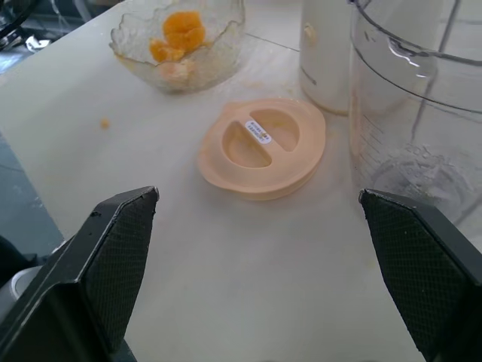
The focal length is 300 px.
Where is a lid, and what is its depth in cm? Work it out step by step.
Position in the image: (261, 150)
Endpoints: (200, 149), (323, 149)
Span in the image = 323 − 200 = 123 px
Physical span ≈ 12.2 cm
Depth = focal length × physical span ÷ span in the image = 300 × 12.2 ÷ 123 = 29.8 cm
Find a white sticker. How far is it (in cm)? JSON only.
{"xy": [251, 126], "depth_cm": 30.3}
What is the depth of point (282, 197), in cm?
27.8
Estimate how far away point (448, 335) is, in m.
0.06
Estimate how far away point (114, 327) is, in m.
0.07
